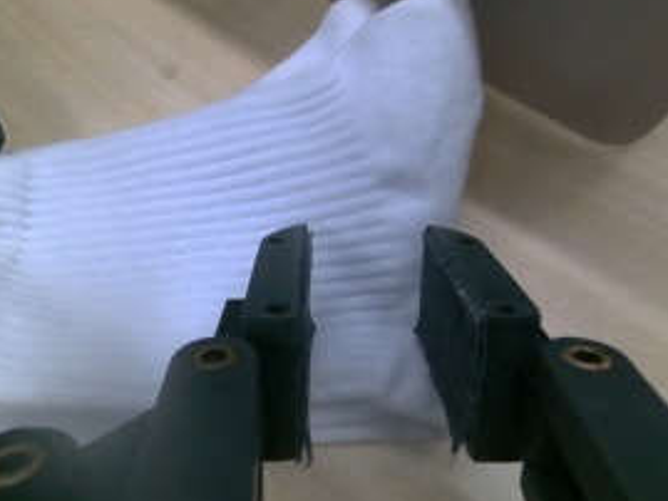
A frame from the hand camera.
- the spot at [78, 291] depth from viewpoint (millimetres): 107
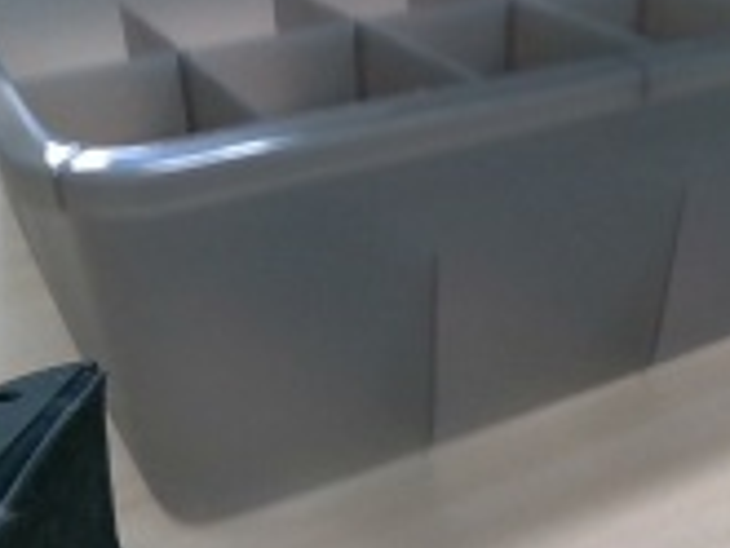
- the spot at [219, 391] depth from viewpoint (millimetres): 169
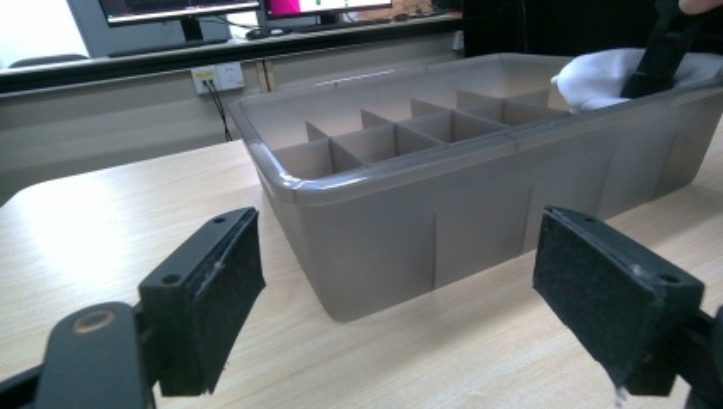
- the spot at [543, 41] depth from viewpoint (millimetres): 884
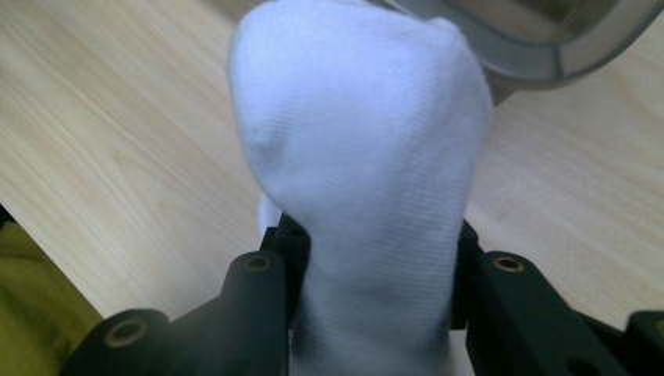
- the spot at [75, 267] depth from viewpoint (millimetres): 195
